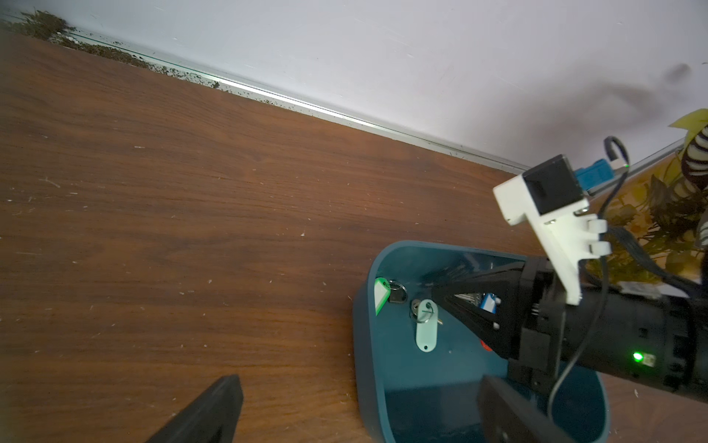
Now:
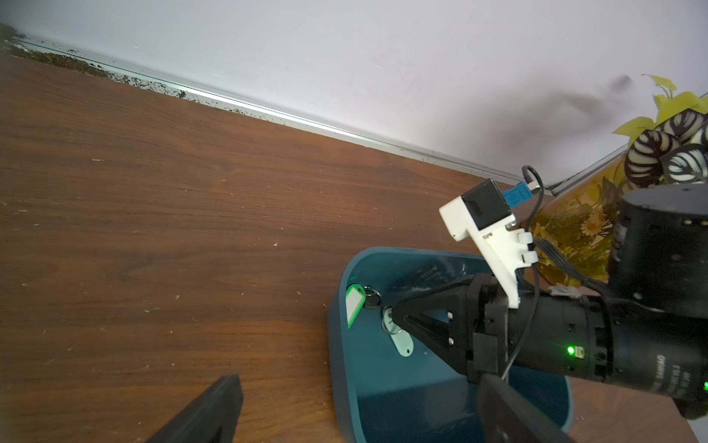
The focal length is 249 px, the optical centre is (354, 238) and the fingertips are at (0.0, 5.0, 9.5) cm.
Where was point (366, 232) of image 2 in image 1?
[392, 226]
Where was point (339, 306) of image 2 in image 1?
[368, 298]
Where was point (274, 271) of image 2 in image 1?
[300, 261]
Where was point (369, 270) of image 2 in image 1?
[396, 264]
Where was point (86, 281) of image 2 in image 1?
[128, 261]
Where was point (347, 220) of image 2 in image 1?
[373, 214]
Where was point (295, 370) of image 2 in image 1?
[319, 359]
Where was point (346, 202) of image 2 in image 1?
[372, 195]
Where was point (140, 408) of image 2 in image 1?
[175, 385]
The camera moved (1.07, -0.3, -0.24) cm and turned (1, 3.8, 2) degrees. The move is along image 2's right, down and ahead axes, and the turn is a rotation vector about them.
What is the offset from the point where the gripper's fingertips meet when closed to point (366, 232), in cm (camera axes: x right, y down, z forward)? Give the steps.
In image 1: (392, 226)
Lens distortion: small
Without the rotation = (392, 226) rotated by (-1, -3.8, -2) degrees = (375, 229)
Shift in x = 375 - 366 = 9 px, too small to triangulate
Depth ≈ 31.9 cm
Right of the camera = (x - centre x) × depth / focal length = (366 - 354) × 31.9 / 249 = 1.5 cm
Down from the camera = (y - centre y) × depth / focal length = (232 - 238) × 31.9 / 249 = -0.8 cm
From the fingertips = (right, down, depth) - fingertips = (1.5, -0.8, 31.9) - (0.0, 5.0, 9.5) = (1.5, -5.8, 22.4) cm
Between the fingers? no
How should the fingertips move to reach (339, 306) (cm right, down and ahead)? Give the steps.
In image 1: (368, 298)
Lens distortion: small
Without the rotation = (368, 298) rotated by (-1, -3.8, -2) degrees = (354, 302)
Shift in x = 354 - 339 = 15 px
Pixels from centre = 354 - 354 = 0 px
Depth = (focal length × move right - pixels from centre × move ahead) / shift = (249 × 1.07 - 0 × (-0.24)) / 15 = (266.43 - 0) / 15 = 266.43 / 15 = 17.8 cm
Right of the camera ≈ -1.0 cm
Down from the camera ≈ 4.5 cm
From the fingertips = (right, down, depth) - fingertips = (-1.0, 4.5, 17.8) - (0.0, 5.0, 9.5) = (-1.0, -0.5, 8.3) cm
Between the fingers? no
